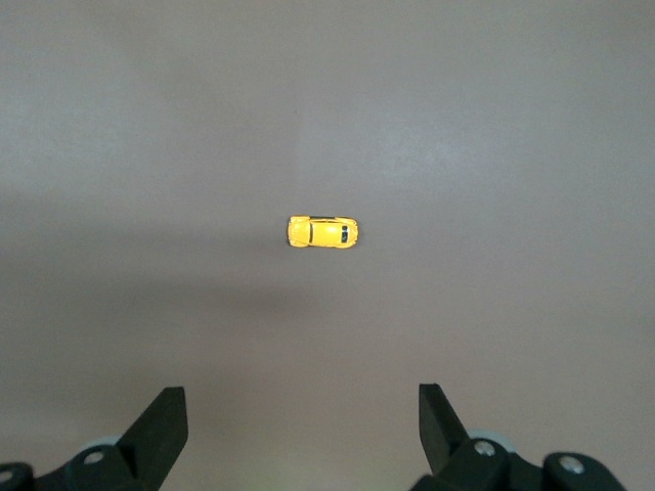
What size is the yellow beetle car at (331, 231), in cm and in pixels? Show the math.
True span ≈ 10.3 cm
Opposite edges: (287, 231), (357, 232)
Span in pixels = sqrt((357 - 287)^2 + (232 - 231)^2) = 70 px
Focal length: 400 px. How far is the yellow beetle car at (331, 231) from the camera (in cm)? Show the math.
Depth = focal length * true span / span in pixels = 400 * 10.3 / 70 = 58.9 cm
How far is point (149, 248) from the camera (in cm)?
62.7
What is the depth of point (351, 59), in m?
0.58
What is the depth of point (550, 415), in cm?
64.8
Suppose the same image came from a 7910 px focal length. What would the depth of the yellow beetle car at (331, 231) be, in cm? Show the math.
Depth = focal length * true span / span in pixels = 7910 * 10.3 / 70 = 1163.9 cm
